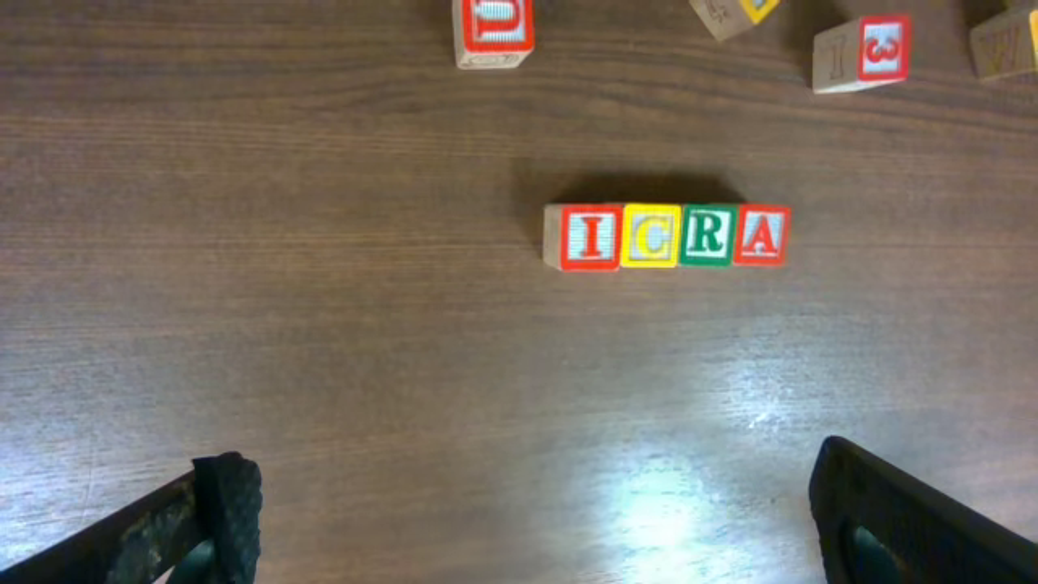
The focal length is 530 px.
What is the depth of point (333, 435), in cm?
26.7
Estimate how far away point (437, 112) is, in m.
0.249
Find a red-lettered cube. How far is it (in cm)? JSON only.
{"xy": [763, 234], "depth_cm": 26.6}
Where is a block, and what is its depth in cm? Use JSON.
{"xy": [510, 25], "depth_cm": 22.0}
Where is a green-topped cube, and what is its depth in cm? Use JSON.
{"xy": [707, 245], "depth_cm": 26.0}
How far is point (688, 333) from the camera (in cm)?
30.1
